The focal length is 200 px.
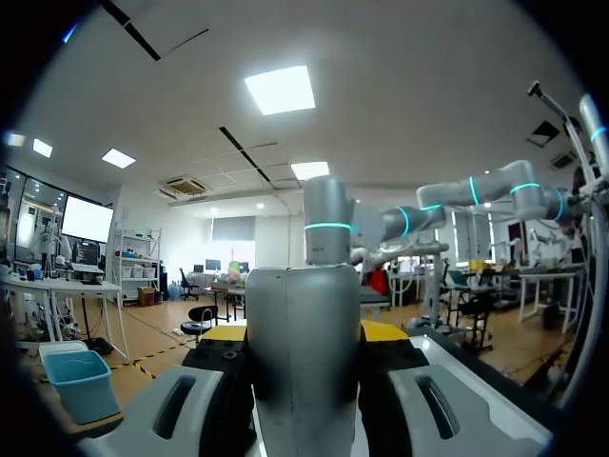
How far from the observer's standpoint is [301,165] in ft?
10.33

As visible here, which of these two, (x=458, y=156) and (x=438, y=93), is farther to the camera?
(x=458, y=156)

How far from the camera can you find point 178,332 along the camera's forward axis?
2.12 metres

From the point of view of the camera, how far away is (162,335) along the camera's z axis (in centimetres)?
187.6

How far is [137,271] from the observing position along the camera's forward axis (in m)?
3.10

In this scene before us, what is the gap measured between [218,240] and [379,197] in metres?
4.32

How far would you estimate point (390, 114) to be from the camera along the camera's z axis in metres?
1.86

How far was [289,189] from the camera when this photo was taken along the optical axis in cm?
411.4

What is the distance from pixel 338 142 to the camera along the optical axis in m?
2.53

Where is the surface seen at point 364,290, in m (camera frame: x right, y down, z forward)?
(0.613, 0.609, 2.107)

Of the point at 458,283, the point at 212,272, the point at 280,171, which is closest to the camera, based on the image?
the point at 458,283

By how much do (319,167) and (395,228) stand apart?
285.4 centimetres

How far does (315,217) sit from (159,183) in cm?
441.5

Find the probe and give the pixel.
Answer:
(302, 352)

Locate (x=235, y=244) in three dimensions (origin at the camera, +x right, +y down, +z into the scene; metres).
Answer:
(-1.973, 0.229, 5.146)

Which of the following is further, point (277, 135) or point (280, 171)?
point (280, 171)

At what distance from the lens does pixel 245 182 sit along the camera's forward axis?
376.5 cm

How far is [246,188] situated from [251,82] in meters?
2.85
